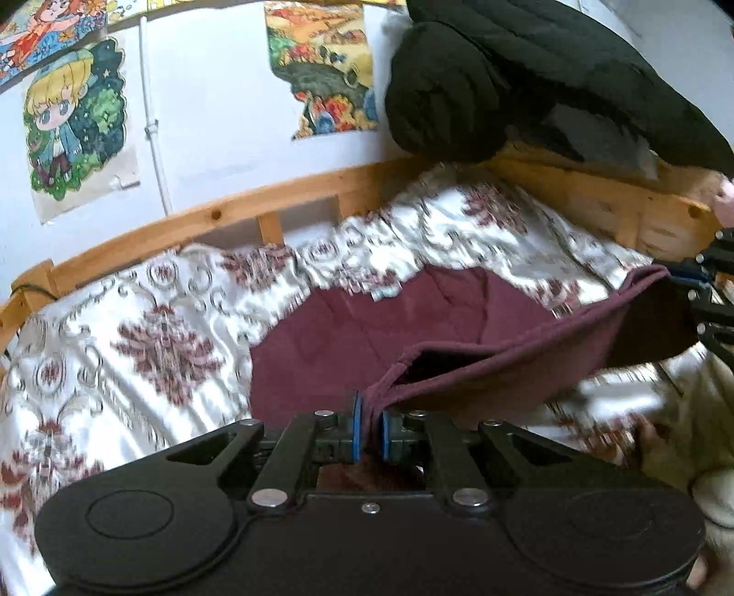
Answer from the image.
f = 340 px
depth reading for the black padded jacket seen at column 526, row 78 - 44.2 cm
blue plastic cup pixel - not found
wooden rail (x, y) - column 257, row 201
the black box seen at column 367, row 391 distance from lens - black box not visible
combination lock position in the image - not in frame
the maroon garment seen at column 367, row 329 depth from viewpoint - 49.6 cm
